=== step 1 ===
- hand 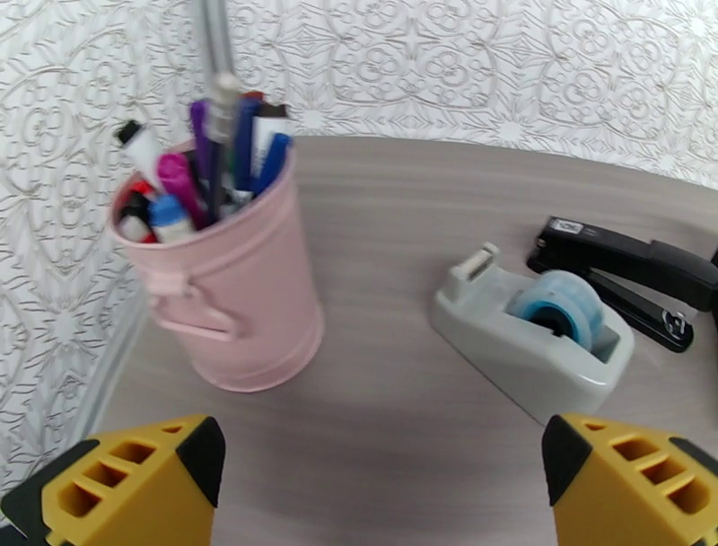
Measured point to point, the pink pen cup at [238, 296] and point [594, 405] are 175 mm apart.
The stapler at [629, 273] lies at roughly 212 mm from the camera.
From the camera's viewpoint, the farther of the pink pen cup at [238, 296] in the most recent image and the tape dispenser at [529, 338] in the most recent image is the tape dispenser.
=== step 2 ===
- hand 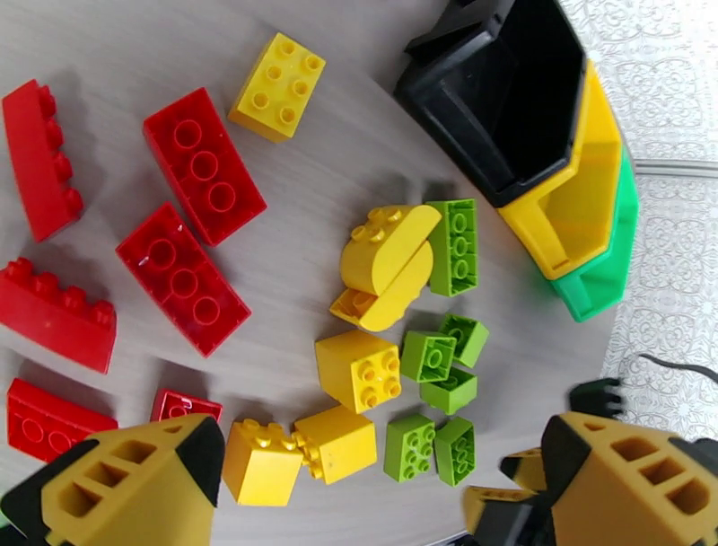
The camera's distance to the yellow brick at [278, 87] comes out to 164 mm.
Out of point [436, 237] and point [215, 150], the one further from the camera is point [436, 237].
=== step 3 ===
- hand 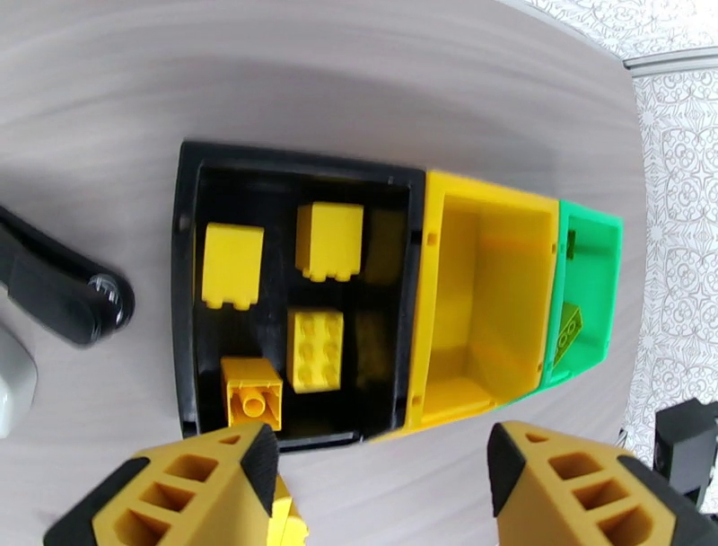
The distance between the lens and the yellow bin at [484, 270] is 301 mm.
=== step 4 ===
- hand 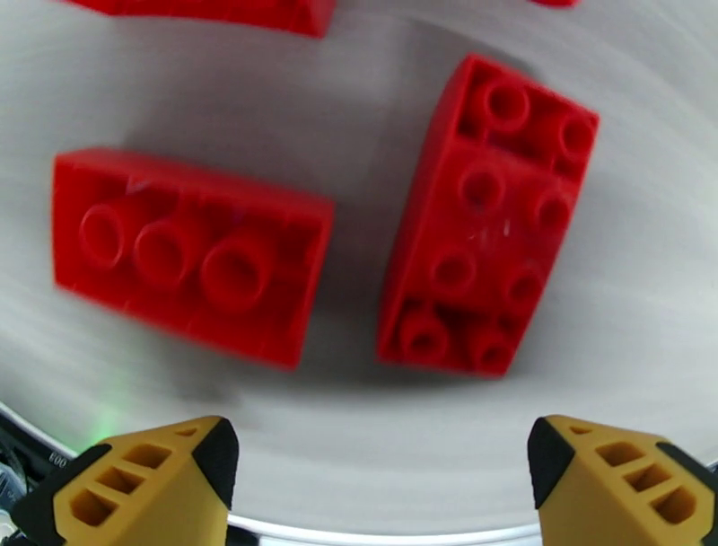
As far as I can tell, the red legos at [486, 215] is 67 mm from the camera.
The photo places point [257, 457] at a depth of 111 mm.
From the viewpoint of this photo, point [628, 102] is 79 mm away.
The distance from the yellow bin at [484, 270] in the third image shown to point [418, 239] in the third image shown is 134 mm.
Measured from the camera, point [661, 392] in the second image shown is 555 mm away.
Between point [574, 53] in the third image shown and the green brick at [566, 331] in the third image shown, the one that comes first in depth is the green brick at [566, 331] in the third image shown.
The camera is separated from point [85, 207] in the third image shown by 170 mm.
